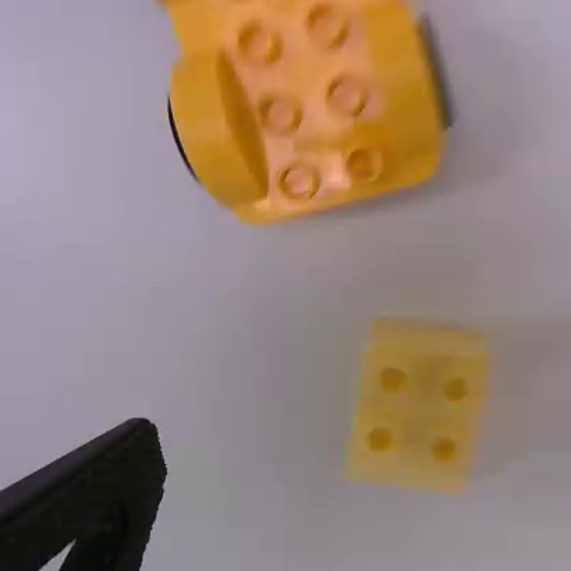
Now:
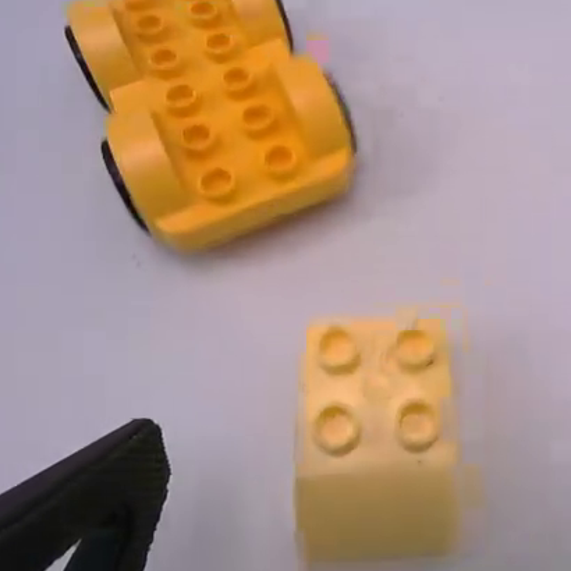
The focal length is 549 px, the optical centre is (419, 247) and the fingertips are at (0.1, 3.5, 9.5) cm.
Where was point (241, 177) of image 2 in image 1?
[321, 172]
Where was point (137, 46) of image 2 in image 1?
out of view
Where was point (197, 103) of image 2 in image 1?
[273, 54]
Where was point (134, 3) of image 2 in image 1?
out of view
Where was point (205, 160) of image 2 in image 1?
[282, 140]
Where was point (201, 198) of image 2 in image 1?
[275, 190]
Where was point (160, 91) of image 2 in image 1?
[229, 25]
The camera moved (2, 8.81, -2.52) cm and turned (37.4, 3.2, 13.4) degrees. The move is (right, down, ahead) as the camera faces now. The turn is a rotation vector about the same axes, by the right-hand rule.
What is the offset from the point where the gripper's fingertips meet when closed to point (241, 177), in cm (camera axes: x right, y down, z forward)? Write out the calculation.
In image 1: (321, 172)
Lens distortion: small
Corrected for the turn = (321, 172) rotated by (-37.4, -3.2, -13.4) degrees = (301, 593)
Shift in y = 593 - 177 = 416 px
Pixels from centre = 593 - 247 = 346 px
Depth = (focal length * move down - pixels from centre * move ahead) / shift = (549 * 8.81 - 346 * (-2.52)) / 416 = (4836.69 - (-871.92)) / 416 = 5708.61 / 416 = 13.7 cm
Right of the camera = (x - centre x) * depth / focal length = (241 - 419) * 13.7 / 549 = -4.4 cm
Down from the camera = (y - centre y) * depth / focal length = (177 - 247) * 13.7 / 549 = -1.7 cm
From the fingertips = (right, down, depth) - fingertips = (-4.4, -1.7, 13.7) - (0.1, 3.5, 9.5) = (-4.5, -5.2, 4.2) cm
Between the fingers? no
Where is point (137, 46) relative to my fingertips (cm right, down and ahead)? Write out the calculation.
In image 1: out of view, so can't triangulate
Depth by eye: about 15.6 cm
Right of the camera = (x - centre x) * depth / focal length = (137 - 419) * 15.6 / 549 = -8.0 cm
Down from the camera = (y - centre y) * depth / focal length = (46 - 247) * 15.6 / 549 = -5.7 cm
From the fingertips = (right, down, depth) - fingertips = (-8.0, -5.7, 15.6) - (0.1, 3.5, 9.5) = (-8.1, -9.2, 6.1) cm
Between the fingers? no
